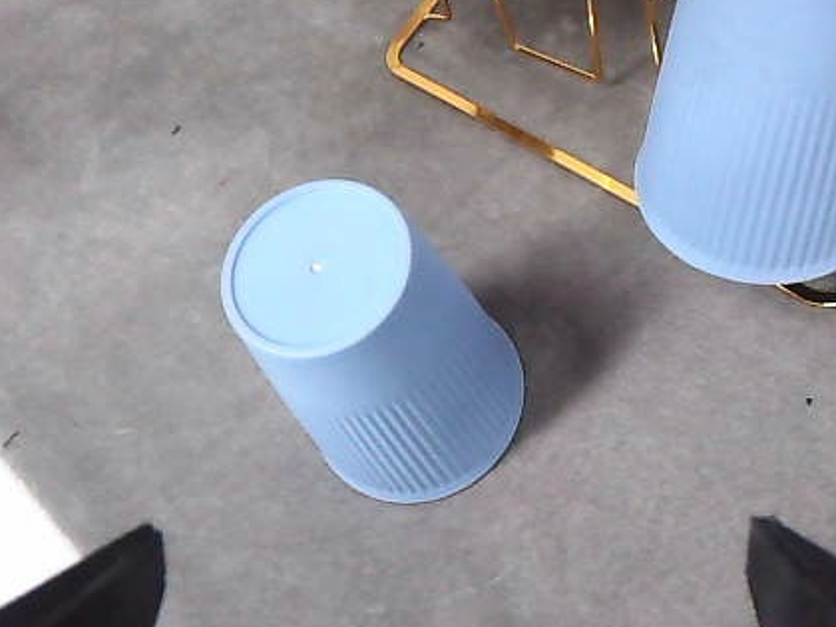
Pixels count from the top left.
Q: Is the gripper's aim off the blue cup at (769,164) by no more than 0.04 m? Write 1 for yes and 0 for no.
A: 0
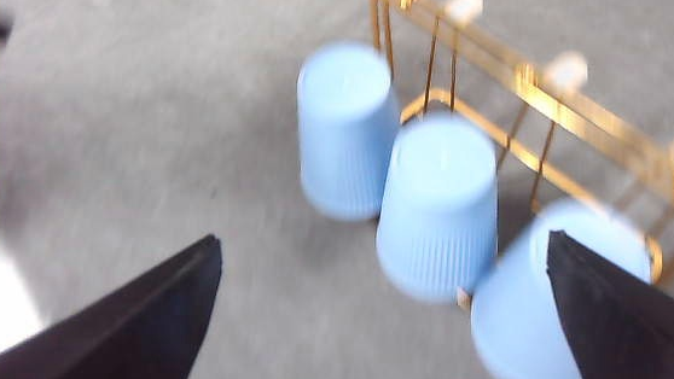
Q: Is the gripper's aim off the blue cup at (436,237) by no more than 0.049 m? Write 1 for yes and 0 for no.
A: 0
